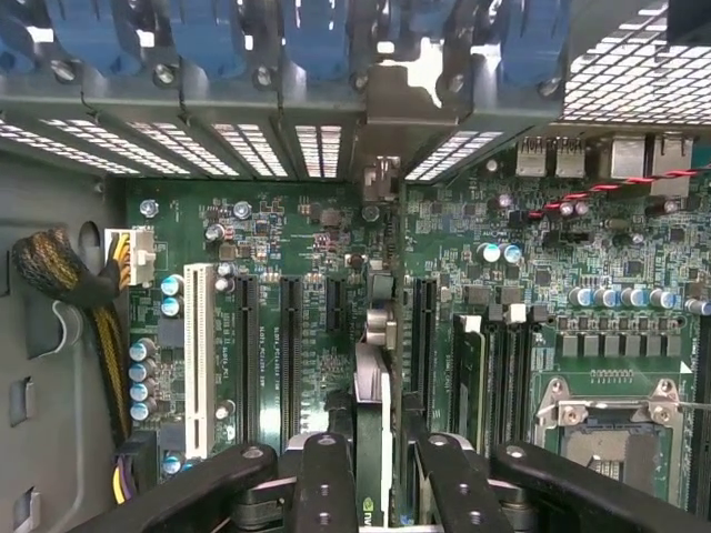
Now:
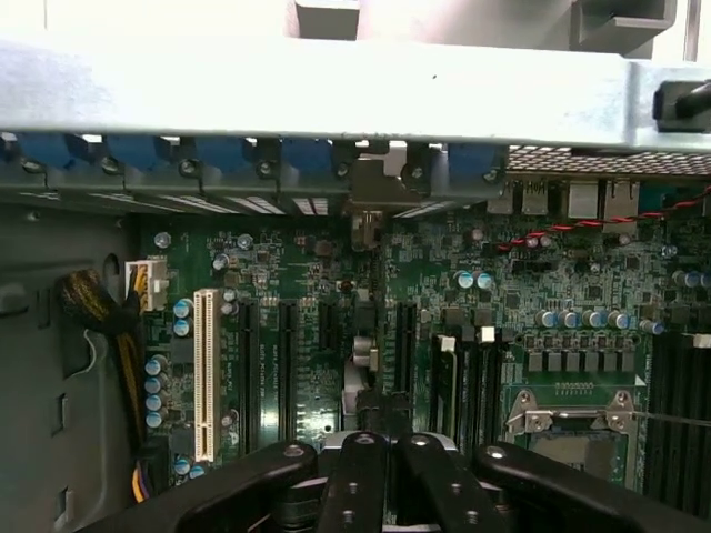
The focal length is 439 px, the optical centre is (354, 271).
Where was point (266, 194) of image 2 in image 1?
[264, 115]
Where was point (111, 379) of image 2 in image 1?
[90, 364]
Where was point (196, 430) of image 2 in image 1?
[187, 422]
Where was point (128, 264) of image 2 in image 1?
[108, 232]
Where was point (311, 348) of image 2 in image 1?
[317, 330]
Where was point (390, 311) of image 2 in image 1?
[406, 288]
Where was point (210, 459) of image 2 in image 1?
[203, 455]
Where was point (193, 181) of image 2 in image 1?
[172, 93]
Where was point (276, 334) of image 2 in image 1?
[277, 315]
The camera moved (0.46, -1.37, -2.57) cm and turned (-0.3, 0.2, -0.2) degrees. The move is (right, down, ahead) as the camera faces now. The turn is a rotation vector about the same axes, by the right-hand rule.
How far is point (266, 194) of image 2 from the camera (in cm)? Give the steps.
In image 1: (264, 115)
Lens distortion: small
Corrected for the turn = (264, 115) rotated by (0.3, -0.2, 0.2) degrees = (263, 112)
Parallax in y = 112 − 194 = -82 px
Pixels from centre = 112 − 271 = -159 px
Depth = (focal length × move down − pixels from centre × move ahead) / parallax = (439 × (-1.37) − (-159) × (-2.57)) / (-82) = (-601.43 − 408.63) / (-82) = -1010.06 / (-82) = 12.3 cm
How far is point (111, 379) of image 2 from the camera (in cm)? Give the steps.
In image 1: (90, 364)
Lens distortion: small
Corrected for the turn = (90, 364) rotated by (0.3, -0.2, 0.2) degrees = (88, 361)
Parallax in x = 88 − 111 = -23 px
Pixels from centre = 88 − 354 = -266 px
Depth = (focal length × move right − pixels from centre × move ahead) / parallax = (439 × 0.46 − (-266) × (-2.57)) / (-23) = (201.94 − 683.62) / (-23) = -481.68 / (-23) = 20.9 cm
